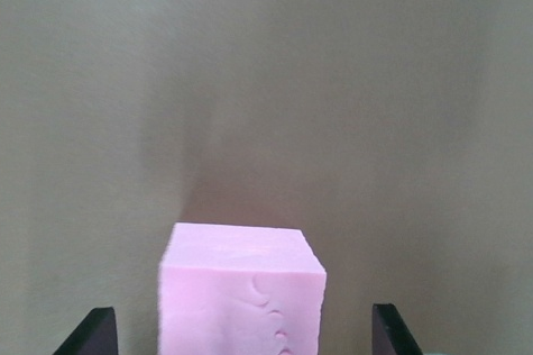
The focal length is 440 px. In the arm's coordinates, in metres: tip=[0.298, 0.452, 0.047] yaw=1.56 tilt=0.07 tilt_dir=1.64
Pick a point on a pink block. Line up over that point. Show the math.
Pink block: at (239, 333)
Spot straight below the gripper: (244, 312)
Error right in the image ≈ -0.002 m
Error up in the image ≈ 0.000 m
Image right, in the arm's axes = (cos(yaw), sin(yaw)) = (cos(1.56), sin(1.56)) = (0.011, 1.000)
Image up, in the arm's axes = (-sin(yaw), cos(yaw)) = (-1.000, 0.011)
Move = error right · image right + error up · image up = -0.002 · (0.011, 1.000) + 0.000 · (-1.000, 0.011) = (0.000, -0.002) m
Target = tip + move = (0.298, 0.452) + (0.000, -0.002) = (0.298, 0.450) m
Distance to move = √(0.000² + (-0.002)²) = 0.002 m
Already lined up (within 0.02 m)? 0.002 < 0.02, so yes
